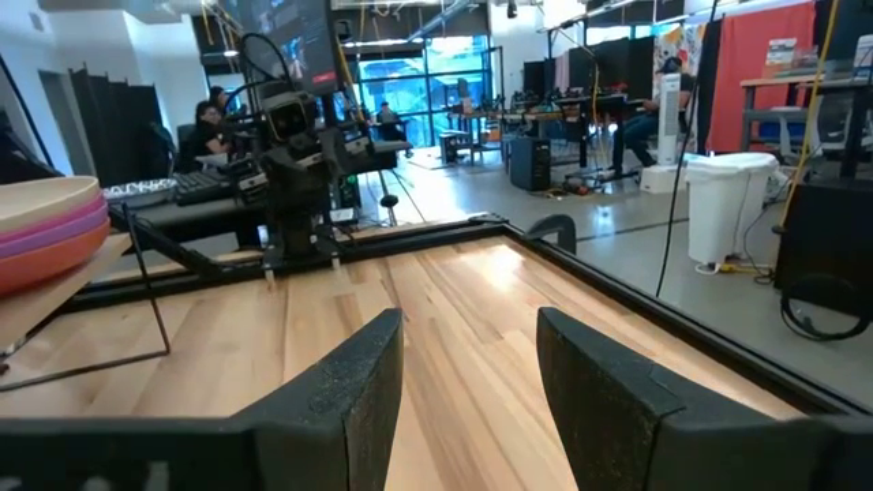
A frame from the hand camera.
With respect to the gripper tips, the lateral displacement of the orange plate at <29, 268> is 289 mm to the left.
Measured along the approach axis, the fingertips are short of the orange plate at <29, 268> by 180 mm.
